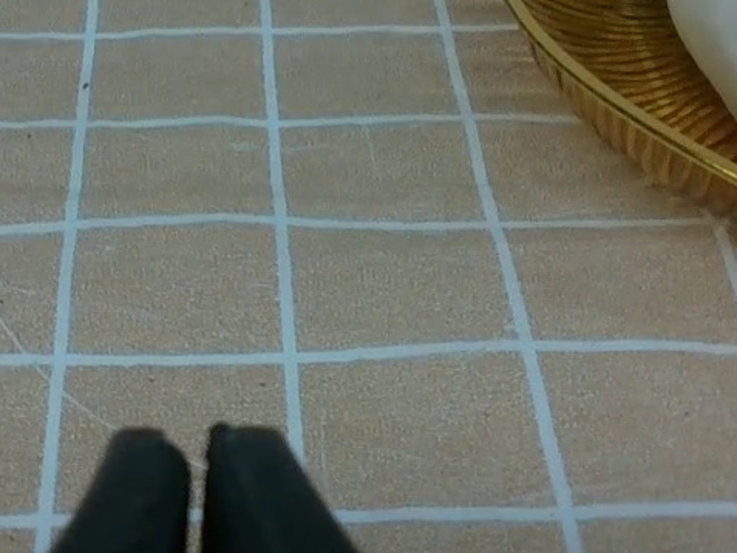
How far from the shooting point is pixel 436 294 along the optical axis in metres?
0.308

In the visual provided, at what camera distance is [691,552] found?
10.51 inches

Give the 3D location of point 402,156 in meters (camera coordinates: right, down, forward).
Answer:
(0.008, -0.029, 0.340)

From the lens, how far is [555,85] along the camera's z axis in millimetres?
326

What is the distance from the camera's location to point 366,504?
268mm

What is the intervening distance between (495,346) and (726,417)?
4.6 cm

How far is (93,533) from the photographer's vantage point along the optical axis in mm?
95

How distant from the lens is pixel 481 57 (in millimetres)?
369

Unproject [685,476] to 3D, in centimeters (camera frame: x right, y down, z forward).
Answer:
(5.9, 3.7, 27.9)

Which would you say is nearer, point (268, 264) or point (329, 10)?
point (268, 264)

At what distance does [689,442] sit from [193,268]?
0.107 meters

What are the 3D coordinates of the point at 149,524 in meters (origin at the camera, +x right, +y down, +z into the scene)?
(-0.015, 0.017, 0.096)

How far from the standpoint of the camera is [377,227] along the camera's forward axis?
1.055 feet

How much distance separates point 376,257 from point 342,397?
4.1 centimetres

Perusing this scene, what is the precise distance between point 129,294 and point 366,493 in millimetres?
70

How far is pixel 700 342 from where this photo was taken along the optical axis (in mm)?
304

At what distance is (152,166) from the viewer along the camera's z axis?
33.1cm

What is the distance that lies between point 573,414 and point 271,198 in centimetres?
8.6

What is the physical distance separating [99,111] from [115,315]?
0.071m
